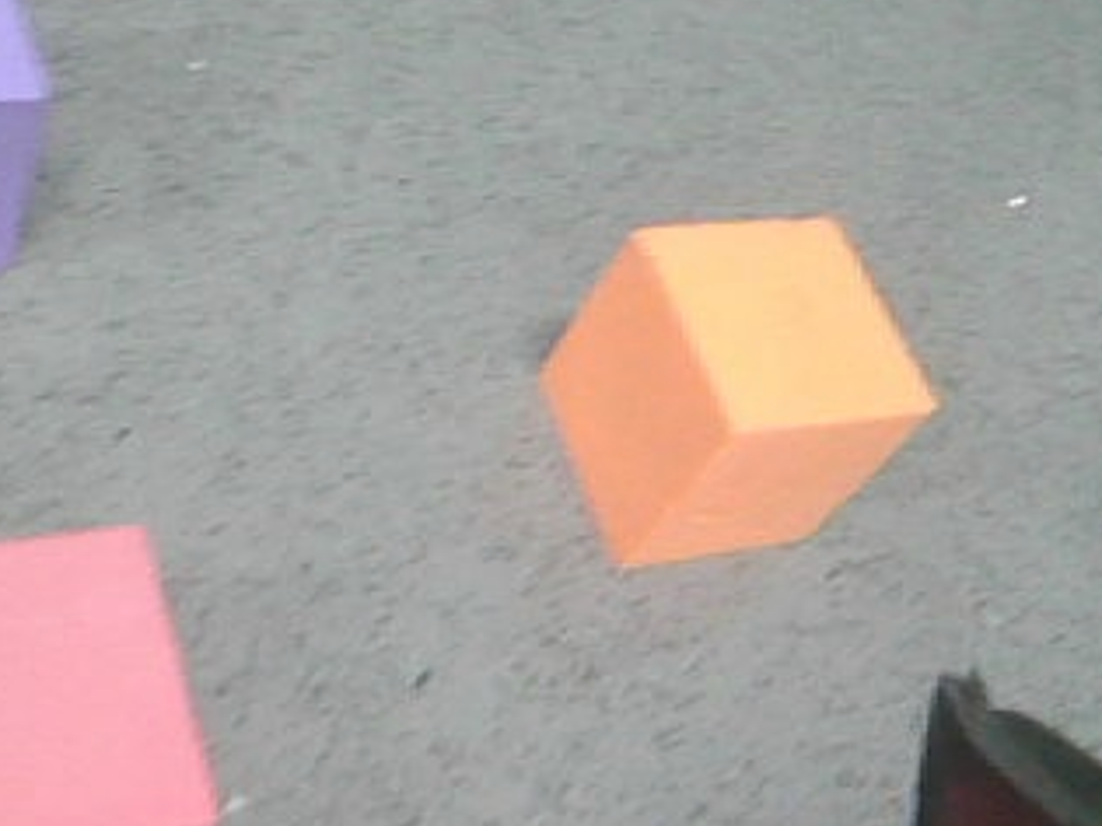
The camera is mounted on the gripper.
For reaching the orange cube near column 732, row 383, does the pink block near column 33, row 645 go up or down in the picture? Up.
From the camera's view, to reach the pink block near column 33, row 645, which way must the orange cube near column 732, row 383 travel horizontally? Left.
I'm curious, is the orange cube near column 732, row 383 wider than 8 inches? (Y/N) N.
